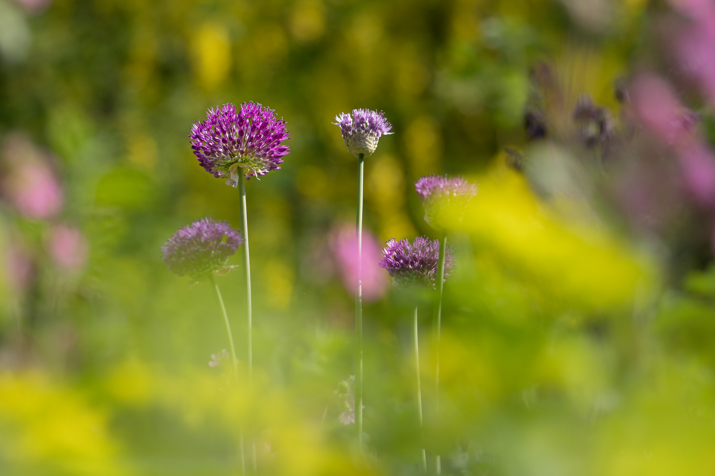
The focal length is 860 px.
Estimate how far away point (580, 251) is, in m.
0.42
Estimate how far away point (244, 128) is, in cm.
72.0
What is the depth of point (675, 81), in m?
1.03
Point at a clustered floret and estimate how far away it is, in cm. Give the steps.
Position in the image: (239, 141)
Opposite edges: (191, 145), (289, 138)
Span in the image = sqrt((289 - 191)**2 + (145 - 138)**2) = 98 px
True span ~ 8.3 cm
Distance from the camera = focal length * true span / span in the image = 860 * 8.3 / 98 = 72.8 cm
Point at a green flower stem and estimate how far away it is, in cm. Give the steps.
Position in the image: (359, 307)
Opposite edges: (359, 155), (359, 447)
Span in the image = 447 - 155 = 292 px
True span ~ 22.2 cm
Distance from the camera = focal length * true span / span in the image = 860 * 22.2 / 292 = 65.4 cm
